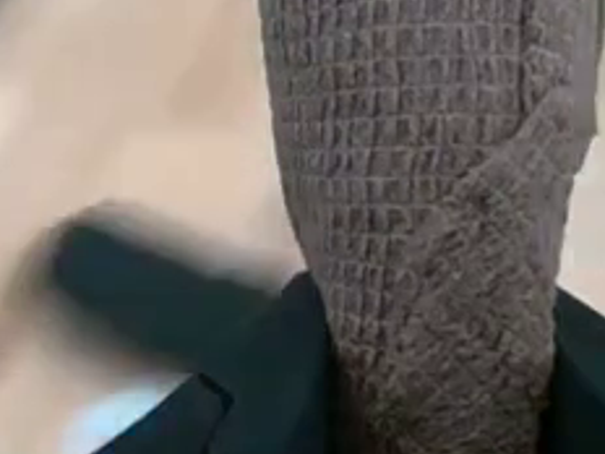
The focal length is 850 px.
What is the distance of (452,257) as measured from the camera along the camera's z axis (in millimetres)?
78

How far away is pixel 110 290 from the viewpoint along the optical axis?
1.035 ft

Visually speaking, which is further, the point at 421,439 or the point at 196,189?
the point at 196,189

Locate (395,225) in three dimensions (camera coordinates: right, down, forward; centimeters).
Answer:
(0.9, 0.0, 7.9)

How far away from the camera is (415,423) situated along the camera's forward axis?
82mm

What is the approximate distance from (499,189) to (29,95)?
0.32 m

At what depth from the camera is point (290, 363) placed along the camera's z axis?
78 millimetres

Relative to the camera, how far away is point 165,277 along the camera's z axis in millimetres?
319

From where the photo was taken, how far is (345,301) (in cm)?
8.3

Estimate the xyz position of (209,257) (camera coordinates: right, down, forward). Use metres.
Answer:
(-0.035, 0.011, 0.325)

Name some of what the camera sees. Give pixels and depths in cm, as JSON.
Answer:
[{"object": "brown roll", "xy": [431, 76], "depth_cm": 7.5}]

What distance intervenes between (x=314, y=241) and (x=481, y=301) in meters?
0.02

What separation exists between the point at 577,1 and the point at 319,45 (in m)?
0.03

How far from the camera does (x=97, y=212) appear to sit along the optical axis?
1.089 feet

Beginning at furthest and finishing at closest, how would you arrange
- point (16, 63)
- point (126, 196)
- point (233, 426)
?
point (16, 63), point (126, 196), point (233, 426)

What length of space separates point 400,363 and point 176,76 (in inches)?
12.09

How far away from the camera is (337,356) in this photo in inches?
3.34

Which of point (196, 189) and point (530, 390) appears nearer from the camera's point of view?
point (530, 390)
